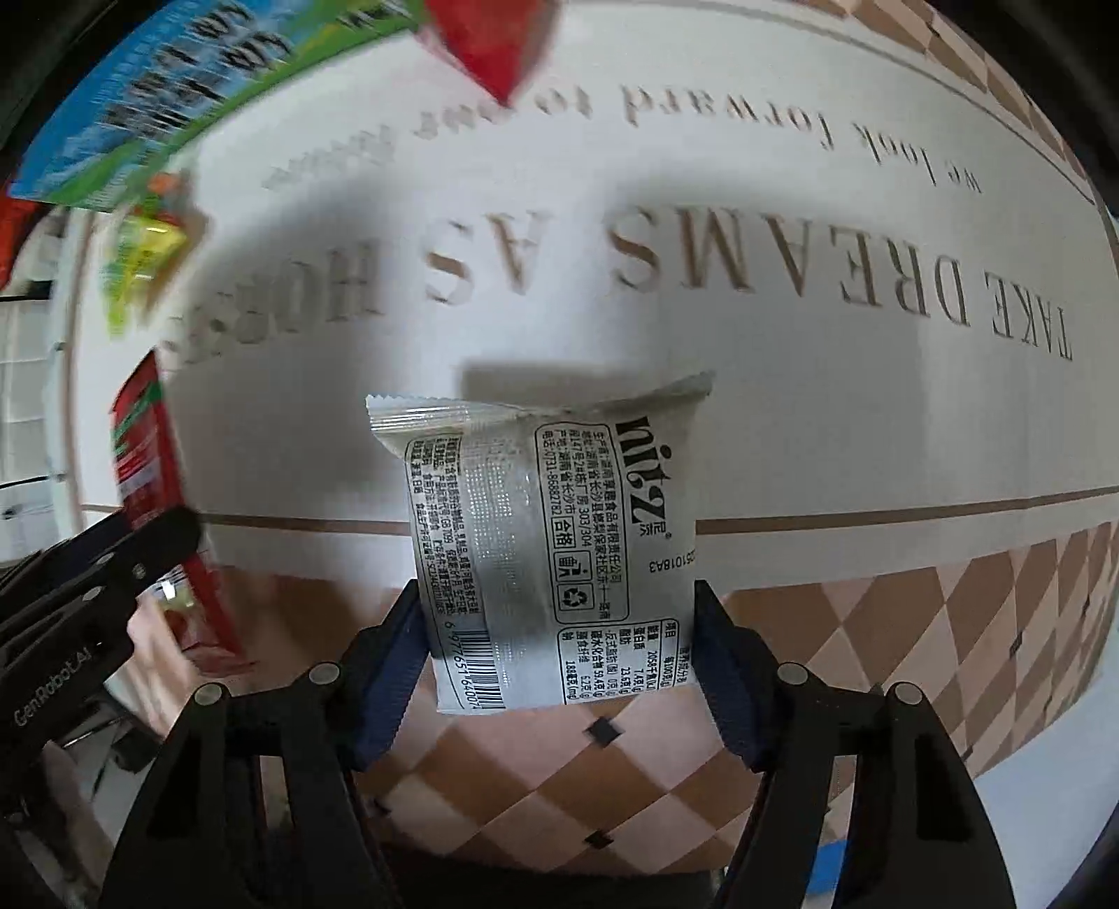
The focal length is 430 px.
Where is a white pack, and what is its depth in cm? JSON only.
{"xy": [553, 525], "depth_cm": 9.7}
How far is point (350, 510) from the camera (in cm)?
15.3
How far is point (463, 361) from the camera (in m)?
0.14
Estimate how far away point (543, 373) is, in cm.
13.6
